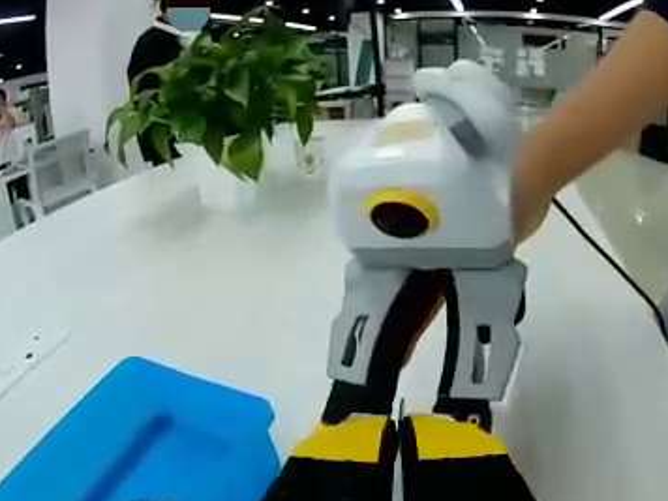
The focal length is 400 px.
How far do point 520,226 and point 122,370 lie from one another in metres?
0.261

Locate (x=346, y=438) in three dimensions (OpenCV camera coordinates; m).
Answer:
(0.002, 0.050, 0.097)

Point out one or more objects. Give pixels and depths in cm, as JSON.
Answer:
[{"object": "potted plant", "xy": [227, 85], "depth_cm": 52.5}]

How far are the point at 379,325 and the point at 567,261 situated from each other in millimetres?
321

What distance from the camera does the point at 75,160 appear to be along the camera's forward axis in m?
2.128

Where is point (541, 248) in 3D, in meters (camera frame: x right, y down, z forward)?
(0.248, -0.001, 0.431)

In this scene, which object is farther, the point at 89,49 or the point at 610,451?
the point at 89,49

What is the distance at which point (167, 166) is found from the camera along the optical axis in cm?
116.5

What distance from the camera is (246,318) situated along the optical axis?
0.368m

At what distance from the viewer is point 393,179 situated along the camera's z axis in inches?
5.45

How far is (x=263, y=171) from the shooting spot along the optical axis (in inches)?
36.24

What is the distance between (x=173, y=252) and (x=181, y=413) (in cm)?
33.5

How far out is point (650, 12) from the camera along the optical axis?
17.3 cm

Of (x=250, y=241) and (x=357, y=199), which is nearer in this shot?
(x=357, y=199)

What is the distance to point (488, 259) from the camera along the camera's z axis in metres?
0.158

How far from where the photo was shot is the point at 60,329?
36.4 centimetres

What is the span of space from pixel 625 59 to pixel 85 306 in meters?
0.569

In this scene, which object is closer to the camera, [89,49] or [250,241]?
[250,241]
